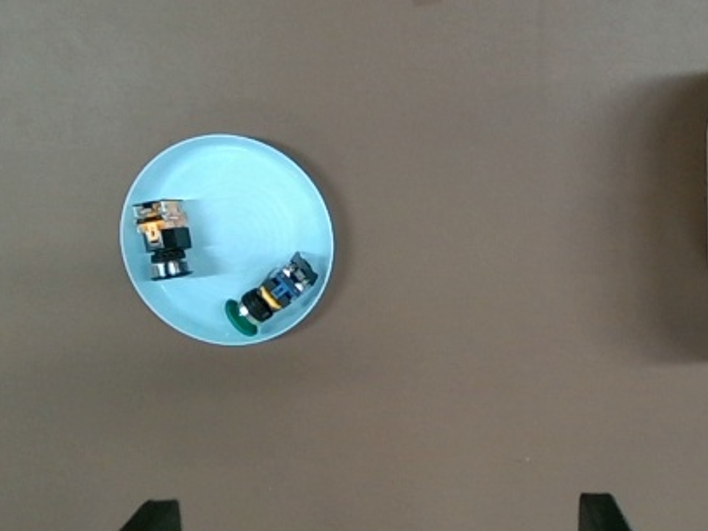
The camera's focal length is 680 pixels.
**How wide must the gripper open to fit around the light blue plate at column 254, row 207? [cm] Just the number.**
18.7

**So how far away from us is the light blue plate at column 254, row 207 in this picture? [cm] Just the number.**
59.1

